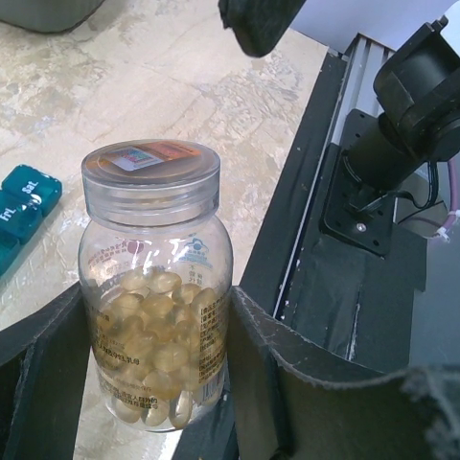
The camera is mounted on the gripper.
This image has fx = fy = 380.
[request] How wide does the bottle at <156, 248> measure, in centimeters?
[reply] Around 4.6 cm across.
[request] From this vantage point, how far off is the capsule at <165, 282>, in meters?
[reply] It's 0.105 m away.
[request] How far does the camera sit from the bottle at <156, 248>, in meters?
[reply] Around 0.102 m.
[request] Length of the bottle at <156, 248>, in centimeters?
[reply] It's 9.8 cm long.
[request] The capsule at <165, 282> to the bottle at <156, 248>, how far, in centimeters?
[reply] 1.0 cm
